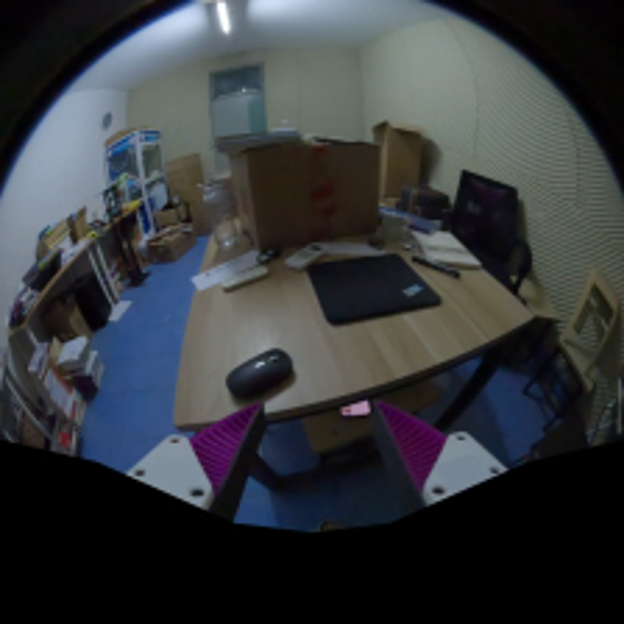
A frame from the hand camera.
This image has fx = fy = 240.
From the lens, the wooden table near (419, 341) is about 39.2 centimetres away.
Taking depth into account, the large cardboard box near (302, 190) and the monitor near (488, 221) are 134.2 centimetres apart.
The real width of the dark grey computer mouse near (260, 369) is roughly 5.6 centimetres.
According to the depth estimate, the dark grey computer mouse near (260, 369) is 32.7 centimetres from the camera.
